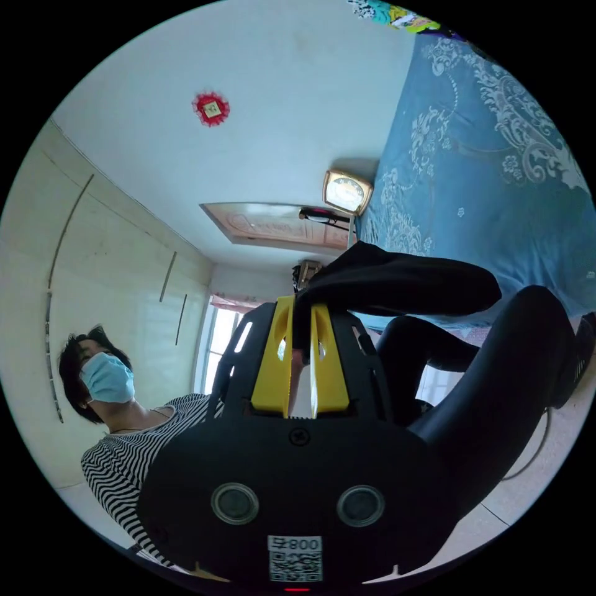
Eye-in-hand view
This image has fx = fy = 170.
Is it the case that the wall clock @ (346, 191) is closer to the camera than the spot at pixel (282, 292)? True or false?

true

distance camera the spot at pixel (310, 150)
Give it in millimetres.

I'd say 1080 mm.

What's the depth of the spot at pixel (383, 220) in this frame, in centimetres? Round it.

Roughly 100 cm.

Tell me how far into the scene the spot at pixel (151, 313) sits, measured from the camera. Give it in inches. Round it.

107 in or so.

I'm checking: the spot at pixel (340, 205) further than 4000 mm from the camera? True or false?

false

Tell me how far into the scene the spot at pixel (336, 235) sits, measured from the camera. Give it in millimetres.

I'd estimate 2487 mm.

